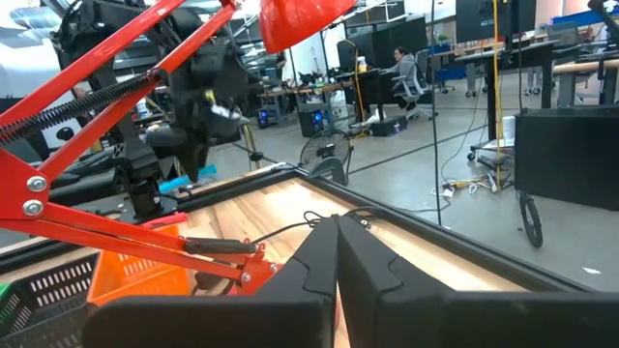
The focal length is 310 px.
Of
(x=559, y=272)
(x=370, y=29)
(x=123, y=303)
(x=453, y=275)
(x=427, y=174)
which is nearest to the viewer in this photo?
(x=123, y=303)

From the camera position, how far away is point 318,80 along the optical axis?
210.62 inches

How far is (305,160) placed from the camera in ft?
10.023

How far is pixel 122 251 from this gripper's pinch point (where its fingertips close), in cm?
19.0

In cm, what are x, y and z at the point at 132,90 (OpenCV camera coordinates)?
(-12.3, -6.1, 22.1)

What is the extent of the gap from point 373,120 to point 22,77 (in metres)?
5.604

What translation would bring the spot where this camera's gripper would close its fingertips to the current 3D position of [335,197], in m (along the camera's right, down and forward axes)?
(0.048, 0.026, 0.545)

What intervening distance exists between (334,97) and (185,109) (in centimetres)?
523.7

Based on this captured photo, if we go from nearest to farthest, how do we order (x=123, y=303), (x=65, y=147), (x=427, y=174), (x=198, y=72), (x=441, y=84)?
(x=123, y=303)
(x=65, y=147)
(x=198, y=72)
(x=427, y=174)
(x=441, y=84)

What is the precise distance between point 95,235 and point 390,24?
5.203m

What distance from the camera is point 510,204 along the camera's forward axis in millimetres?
2087

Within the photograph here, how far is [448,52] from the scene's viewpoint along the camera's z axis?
5.284 metres

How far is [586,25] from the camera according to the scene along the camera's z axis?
354.9cm

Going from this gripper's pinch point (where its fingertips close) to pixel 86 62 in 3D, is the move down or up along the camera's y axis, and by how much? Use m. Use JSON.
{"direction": "up", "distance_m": 0.094}

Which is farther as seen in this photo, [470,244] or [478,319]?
[470,244]

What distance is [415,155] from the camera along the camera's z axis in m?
3.530

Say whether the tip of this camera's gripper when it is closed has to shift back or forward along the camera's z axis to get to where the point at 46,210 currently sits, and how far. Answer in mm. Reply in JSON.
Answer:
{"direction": "forward", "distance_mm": 80}

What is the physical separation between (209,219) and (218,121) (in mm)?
247

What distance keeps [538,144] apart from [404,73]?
3188mm

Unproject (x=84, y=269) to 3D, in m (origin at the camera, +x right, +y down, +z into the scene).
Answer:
(-0.336, 0.141, 0.469)

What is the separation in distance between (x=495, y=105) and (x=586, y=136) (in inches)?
51.00

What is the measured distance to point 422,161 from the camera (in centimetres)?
328.2

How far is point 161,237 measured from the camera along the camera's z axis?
0.249 m

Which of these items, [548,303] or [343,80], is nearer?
[548,303]

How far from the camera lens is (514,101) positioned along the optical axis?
3340 millimetres

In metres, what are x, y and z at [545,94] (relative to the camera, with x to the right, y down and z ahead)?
(1.752, -0.603, 2.279)

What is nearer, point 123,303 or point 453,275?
point 123,303
